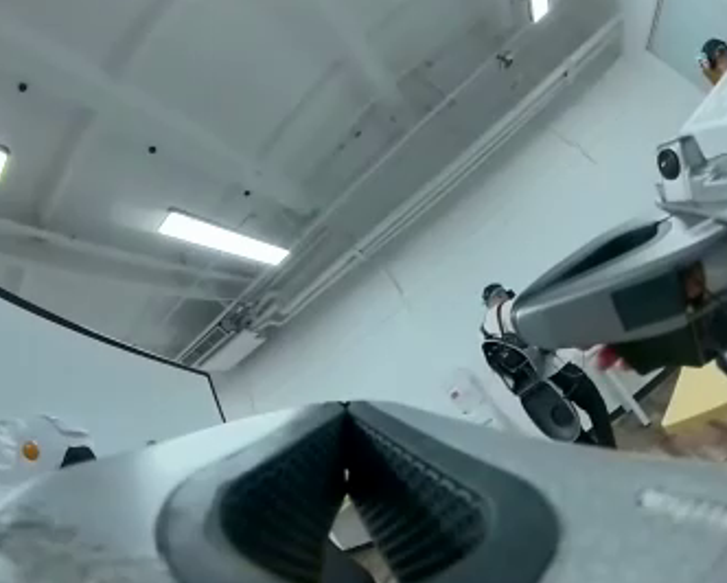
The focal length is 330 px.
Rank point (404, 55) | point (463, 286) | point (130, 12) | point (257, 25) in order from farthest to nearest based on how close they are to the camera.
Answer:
1. point (463, 286)
2. point (404, 55)
3. point (257, 25)
4. point (130, 12)

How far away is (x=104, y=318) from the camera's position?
120.22 inches

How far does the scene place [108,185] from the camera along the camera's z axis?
7.024ft

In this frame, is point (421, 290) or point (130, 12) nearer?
point (130, 12)

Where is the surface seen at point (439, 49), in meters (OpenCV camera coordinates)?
(0.847, -2.469, 2.833)

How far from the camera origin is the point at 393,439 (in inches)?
3.57

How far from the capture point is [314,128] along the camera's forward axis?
9.543ft

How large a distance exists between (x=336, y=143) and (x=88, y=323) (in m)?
3.38

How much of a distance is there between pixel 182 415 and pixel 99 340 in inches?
13.79

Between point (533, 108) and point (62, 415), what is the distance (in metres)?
3.99

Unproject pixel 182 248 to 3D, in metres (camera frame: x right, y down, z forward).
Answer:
(-1.892, -0.403, 3.139)

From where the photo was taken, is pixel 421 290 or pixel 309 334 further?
pixel 309 334

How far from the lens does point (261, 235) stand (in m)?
3.70

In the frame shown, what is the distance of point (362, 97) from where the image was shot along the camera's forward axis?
288.9cm

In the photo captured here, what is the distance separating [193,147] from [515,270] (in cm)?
324.3

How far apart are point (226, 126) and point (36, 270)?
2152mm

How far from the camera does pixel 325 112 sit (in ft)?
9.24

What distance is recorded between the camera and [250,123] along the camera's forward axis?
97.79 inches

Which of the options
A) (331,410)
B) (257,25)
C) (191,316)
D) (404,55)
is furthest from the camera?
(191,316)

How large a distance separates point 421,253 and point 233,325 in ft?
7.69

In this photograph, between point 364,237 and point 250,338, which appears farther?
point 250,338

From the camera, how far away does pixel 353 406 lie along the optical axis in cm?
11.0

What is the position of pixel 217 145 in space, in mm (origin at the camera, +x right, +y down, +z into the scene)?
(-1246, -1226, 2464)
